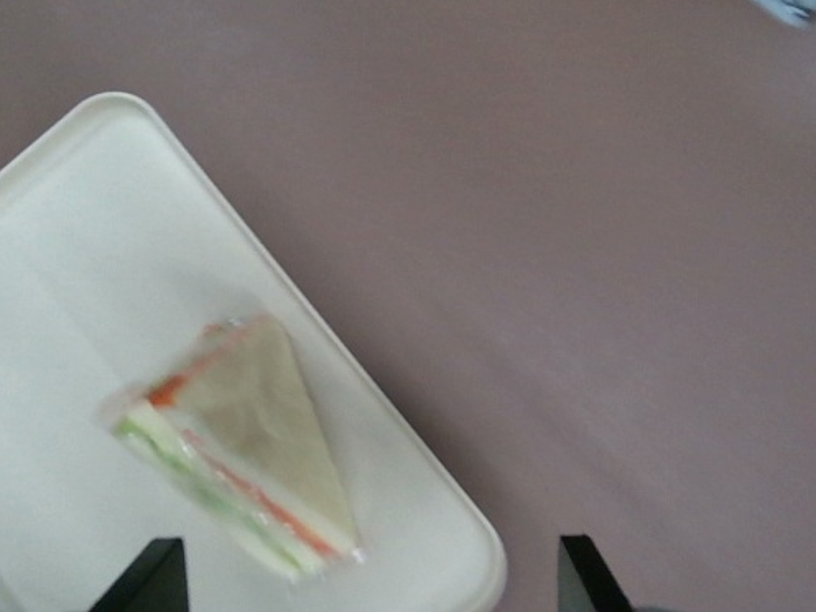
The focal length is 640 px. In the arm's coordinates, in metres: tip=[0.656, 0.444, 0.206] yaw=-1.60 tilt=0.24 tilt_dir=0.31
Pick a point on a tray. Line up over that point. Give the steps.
Tray: pixel (35, 324)
Spot straight below the gripper: (433, 453)
Error right in the image ≈ -0.241 m
Error up in the image ≈ 0.079 m
Image right, in the arm's axes = (cos(yaw), sin(yaw)) = (cos(-1.60), sin(-1.60)) = (-0.029, -1.000)
Image up, in the arm's axes = (-sin(yaw), cos(yaw)) = (1.000, -0.029)
Move = error right × image right + error up × image up = -0.241 × (-0.029, -1.000) + 0.079 × (1.000, -0.029) = (0.086, 0.239) m
Target = tip + move = (0.656, 0.444) + (0.086, 0.239) = (0.742, 0.683) m
Distance to move = √(0.086² + 0.239²) = 0.254 m
Lined up to begin with (within 0.02 m)? 0.254 ≥ 0.02, so no
